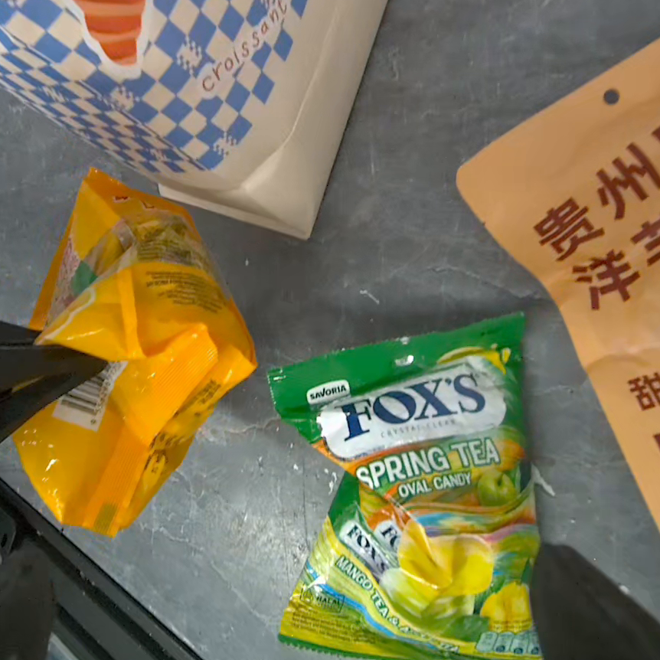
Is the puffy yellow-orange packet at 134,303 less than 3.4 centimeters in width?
Nope.

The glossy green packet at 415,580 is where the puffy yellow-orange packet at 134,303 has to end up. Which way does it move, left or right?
Right.

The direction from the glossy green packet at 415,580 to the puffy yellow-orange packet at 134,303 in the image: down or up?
Up.

